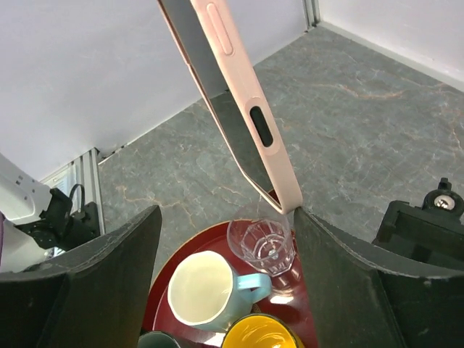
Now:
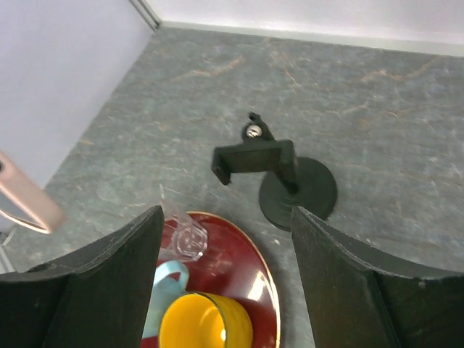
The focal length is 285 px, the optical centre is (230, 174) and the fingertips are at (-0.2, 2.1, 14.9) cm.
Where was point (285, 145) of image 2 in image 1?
out of view
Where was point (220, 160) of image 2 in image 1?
[397, 218]
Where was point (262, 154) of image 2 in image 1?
[457, 238]
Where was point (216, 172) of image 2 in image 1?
[388, 228]
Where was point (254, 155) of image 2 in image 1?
[444, 233]
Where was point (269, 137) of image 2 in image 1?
[459, 217]
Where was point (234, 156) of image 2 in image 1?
[418, 223]
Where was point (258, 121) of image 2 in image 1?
[453, 193]
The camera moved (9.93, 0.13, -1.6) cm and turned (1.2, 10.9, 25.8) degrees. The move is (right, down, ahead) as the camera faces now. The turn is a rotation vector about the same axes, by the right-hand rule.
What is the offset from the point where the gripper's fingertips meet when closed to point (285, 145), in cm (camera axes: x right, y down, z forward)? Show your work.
Same point in image 1: out of view, so can't triangulate
Depth by eye ≈ 23.6 cm
Right of the camera = (x - centre x) * depth / focal length = (285 - 230) * 23.6 / 285 = 4.6 cm
Down from the camera = (y - centre y) * depth / focal length = (145 - 174) * 23.6 / 285 = -2.4 cm
Offset = (right, down, depth) - fingertips = (4.6, -2.4, 23.6) - (-0.2, 2.1, 14.9) = (4.8, -4.5, 8.7) cm
If I closed now, would that point be between the fingertips? no
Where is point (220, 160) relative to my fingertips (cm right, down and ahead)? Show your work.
Same point in image 1: (397, 218)
Lens distortion: small
Without the rotation = (397, 218) rotated by (-1.2, -10.9, -25.8) degrees = (336, 161)
Parallax in x = 336 - 220 = 116 px
Pixels from centre = 336 - 230 = 106 px
Depth = (focal length * move right - pixels from centre * move ahead) / parallax = (285 * 9.93 - 106 * (-1.6)) / 116 = (2830.05 - (-169.6)) / 116 = 2999.65 / 116 = 25.9 cm
Right of the camera = (x - centre x) * depth / focal length = (220 - 230) * 25.9 / 285 = -0.9 cm
Down from the camera = (y - centre y) * depth / focal length = (160 - 174) * 25.9 / 285 = -1.3 cm
Offset = (right, down, depth) - fingertips = (-0.9, -1.3, 25.9) - (-0.2, 2.1, 14.9) = (-0.7, -3.4, 11.0) cm
If I closed now, would that point be between the fingertips? no
